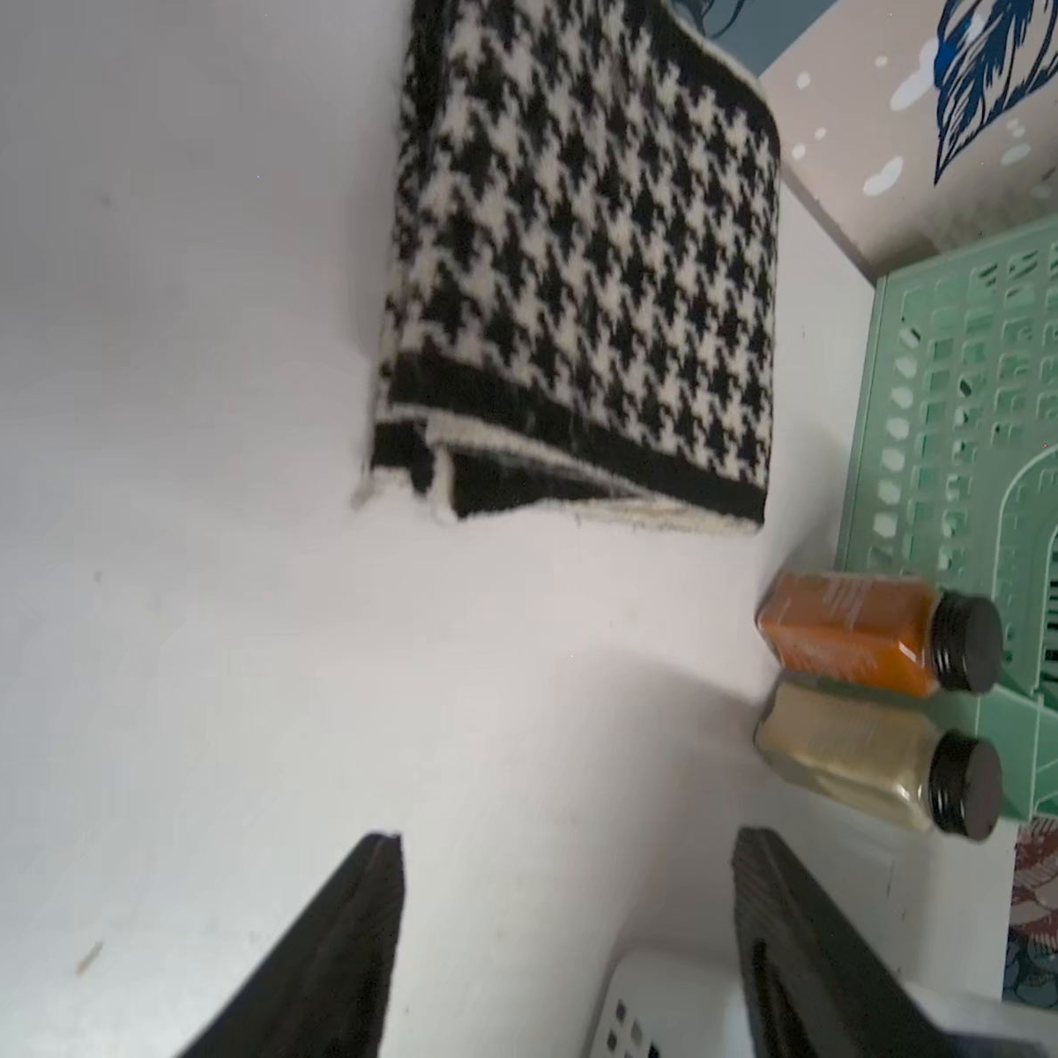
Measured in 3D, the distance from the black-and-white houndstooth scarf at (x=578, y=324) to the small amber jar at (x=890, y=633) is 19.7 centimetres.
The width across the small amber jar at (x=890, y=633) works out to 5.1 centimetres.
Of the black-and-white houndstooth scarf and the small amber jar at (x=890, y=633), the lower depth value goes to the black-and-white houndstooth scarf.
